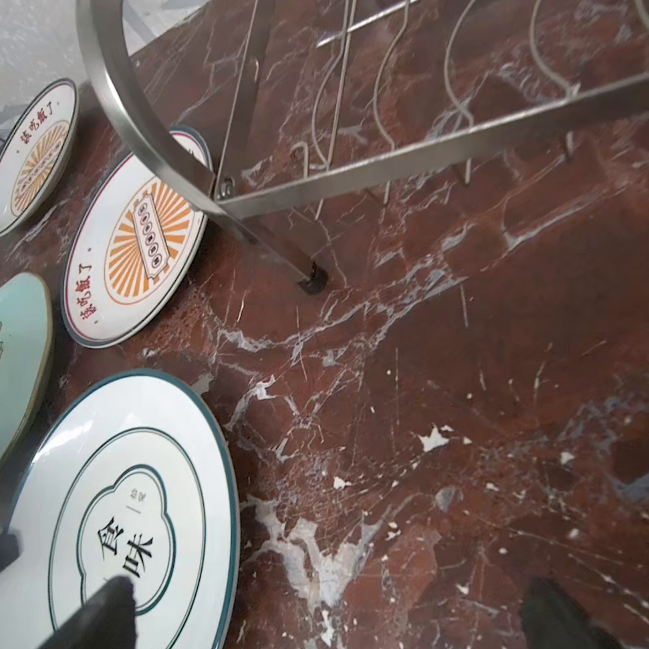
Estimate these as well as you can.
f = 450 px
Input: Q: in the gripper frame, how should the end effector translate to align with the dish rack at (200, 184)? Reply in plain English.
Output: That's 5 centimetres to the left and 6 centimetres up.
Input: How far ahead of your fingertips is the dish rack, counting only the way the gripper faces? Reply in plain English.
Output: I'd say 13 centimetres.
